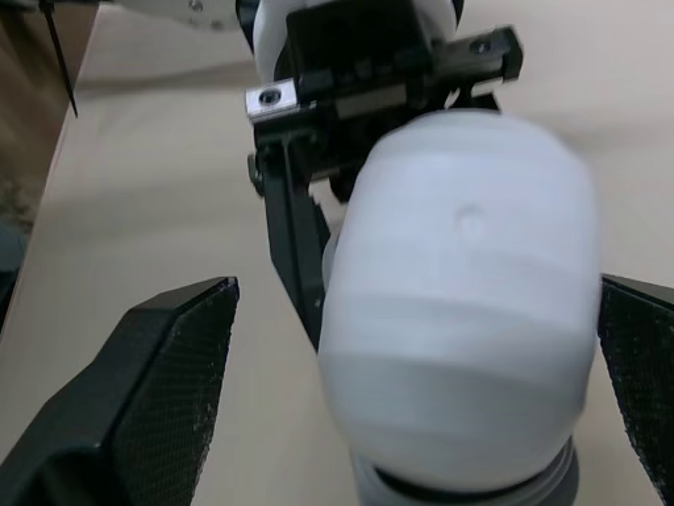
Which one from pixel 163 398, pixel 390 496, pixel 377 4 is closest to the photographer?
pixel 163 398

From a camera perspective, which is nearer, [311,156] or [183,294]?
[183,294]

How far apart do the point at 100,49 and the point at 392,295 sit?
33.1 cm

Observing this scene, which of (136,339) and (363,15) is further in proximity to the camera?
(363,15)

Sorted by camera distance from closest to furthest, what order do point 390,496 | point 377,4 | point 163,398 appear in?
1. point 163,398
2. point 390,496
3. point 377,4

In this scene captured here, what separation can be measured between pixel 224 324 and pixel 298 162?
2.45 inches

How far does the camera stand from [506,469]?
3.24 inches

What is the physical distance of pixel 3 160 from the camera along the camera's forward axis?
0.840 meters

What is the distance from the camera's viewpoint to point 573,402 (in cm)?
8.2

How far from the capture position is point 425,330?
0.079 m

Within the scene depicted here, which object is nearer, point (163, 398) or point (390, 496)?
point (163, 398)

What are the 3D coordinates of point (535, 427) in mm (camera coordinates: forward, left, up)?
(80, -32, -28)

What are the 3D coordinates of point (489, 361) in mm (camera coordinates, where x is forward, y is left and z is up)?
(77, -23, -17)

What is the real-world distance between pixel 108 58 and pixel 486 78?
0.899ft

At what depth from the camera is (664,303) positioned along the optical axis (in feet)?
0.242

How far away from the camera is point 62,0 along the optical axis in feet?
0.830

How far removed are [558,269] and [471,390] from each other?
2.6 centimetres

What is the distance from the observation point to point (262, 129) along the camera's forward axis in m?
0.140

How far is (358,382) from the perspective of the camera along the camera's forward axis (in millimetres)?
83

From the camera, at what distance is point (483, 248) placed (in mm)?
83

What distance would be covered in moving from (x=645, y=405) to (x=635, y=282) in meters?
0.022

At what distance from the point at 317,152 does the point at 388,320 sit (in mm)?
76

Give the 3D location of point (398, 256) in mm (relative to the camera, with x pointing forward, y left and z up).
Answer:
(86, -10, -1)
